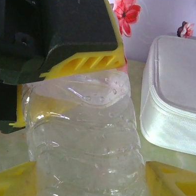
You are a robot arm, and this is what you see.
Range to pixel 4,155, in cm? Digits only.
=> 30.1
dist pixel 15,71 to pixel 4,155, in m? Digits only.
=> 0.279
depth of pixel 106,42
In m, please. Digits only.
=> 0.085
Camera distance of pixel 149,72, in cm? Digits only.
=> 35.6
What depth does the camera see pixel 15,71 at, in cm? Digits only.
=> 7.0
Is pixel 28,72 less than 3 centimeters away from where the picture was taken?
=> No.
